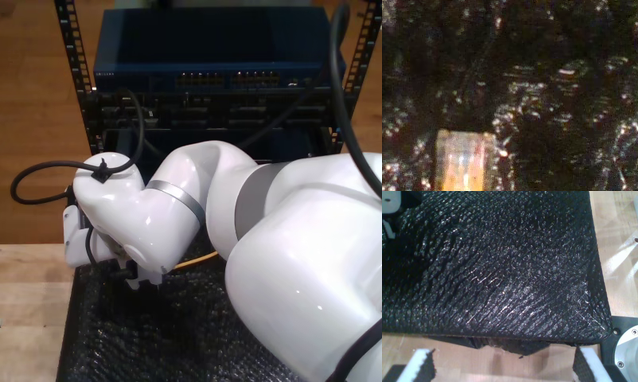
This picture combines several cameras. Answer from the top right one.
<question>depth of pixel (504, 159)</question>
<answer>5.3 inches</answer>
<question>What's the 3D distance pixel (597, 24) to pixel (535, 125)?</question>
<answer>1.0 inches</answer>
<question>camera to pixel (512, 30) distance pls</question>
<answer>4.8 inches</answer>
<question>Could you estimate how far pixel (392, 85) is from the camera?</question>
<answer>4.8 inches</answer>
<question>What's the depth to pixel (541, 104)?</question>
<answer>5.1 inches</answer>
<question>Please report the distance between the lens and pixel (414, 35).</question>
<answer>4.6 inches</answer>
